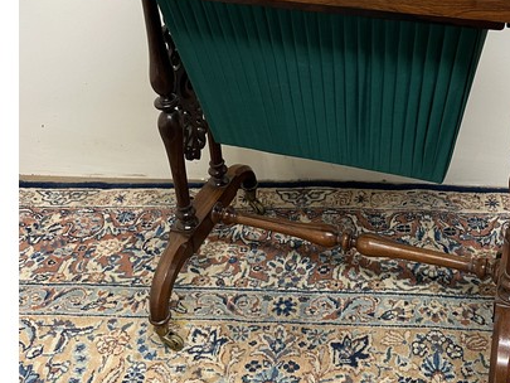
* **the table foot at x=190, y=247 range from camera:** 1.45 m
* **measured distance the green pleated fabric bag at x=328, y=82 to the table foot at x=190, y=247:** 0.34 m
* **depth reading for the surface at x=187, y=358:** 1.37 m
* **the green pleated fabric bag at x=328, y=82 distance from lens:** 1.26 m
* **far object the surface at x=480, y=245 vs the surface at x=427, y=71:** The surface at x=480, y=245
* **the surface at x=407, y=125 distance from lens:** 1.26 m
